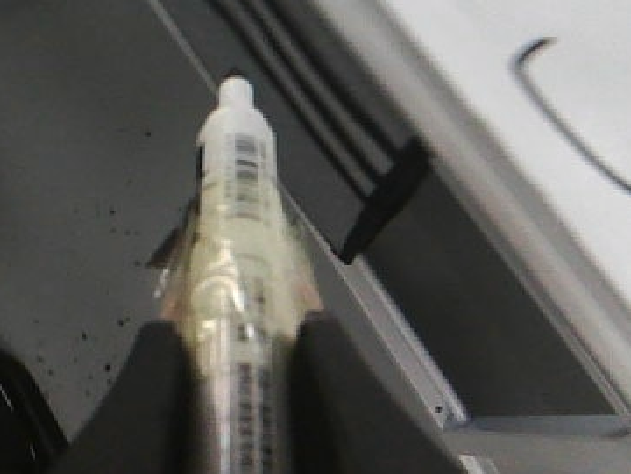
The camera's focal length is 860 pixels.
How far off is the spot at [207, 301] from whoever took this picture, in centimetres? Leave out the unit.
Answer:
11.3
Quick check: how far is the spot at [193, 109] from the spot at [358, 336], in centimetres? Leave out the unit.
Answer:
35.9
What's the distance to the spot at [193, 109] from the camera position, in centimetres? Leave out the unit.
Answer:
111.7
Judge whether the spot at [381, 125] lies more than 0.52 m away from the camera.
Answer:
Nope
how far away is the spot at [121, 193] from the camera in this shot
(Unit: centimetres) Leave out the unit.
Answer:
108.7
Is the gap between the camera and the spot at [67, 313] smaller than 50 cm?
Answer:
Nope
